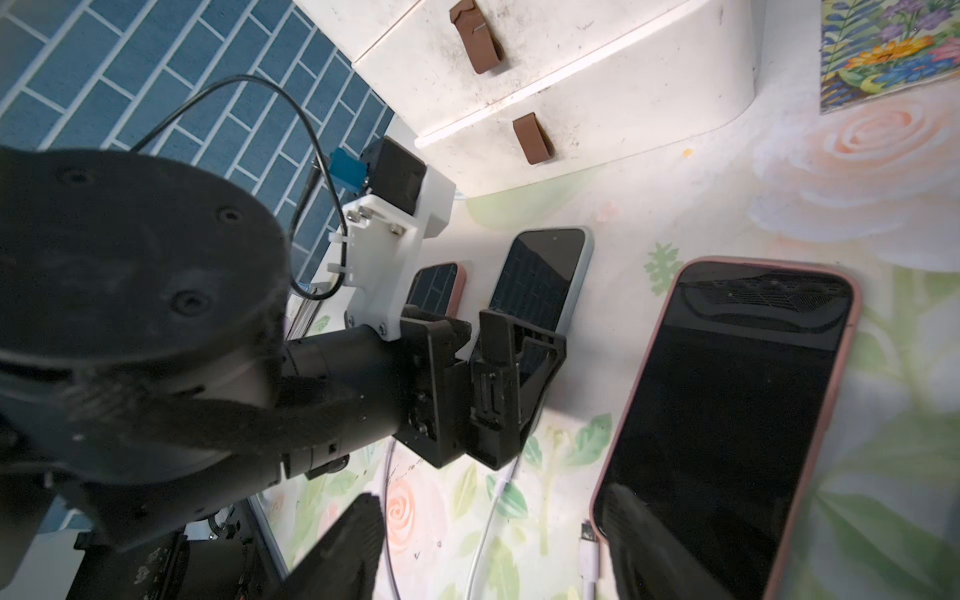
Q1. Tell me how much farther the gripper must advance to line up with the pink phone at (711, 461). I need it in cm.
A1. approximately 4.7cm

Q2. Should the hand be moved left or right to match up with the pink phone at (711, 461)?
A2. right

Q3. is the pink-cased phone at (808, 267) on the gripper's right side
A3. yes

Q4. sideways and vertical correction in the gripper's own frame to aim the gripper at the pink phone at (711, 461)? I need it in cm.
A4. right 10.3cm, down 3.8cm

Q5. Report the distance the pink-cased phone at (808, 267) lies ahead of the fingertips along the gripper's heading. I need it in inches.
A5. approximately 3.5in

